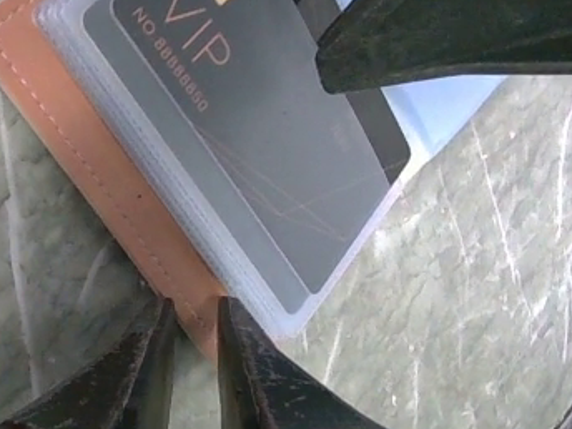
<question>Tell me whether the spot at (323, 140) is closer to the camera than the spot at (107, 281). (Y/N)</question>
<answer>N</answer>
<question>nearer the camera? the spot at (182, 421) or the spot at (255, 325)</question>
<answer>the spot at (255, 325)</answer>
<question>camera to the spot at (218, 97) distance pls
Round it.</question>
<answer>14 cm</answer>
<question>Tell me the distance from the camera to the spot at (474, 363). Round it.</question>
<answer>24 cm</answer>
<question>I'm wondering how far the spot at (323, 140) is from the spot at (218, 97). Round it.</question>
<answer>3 cm</answer>
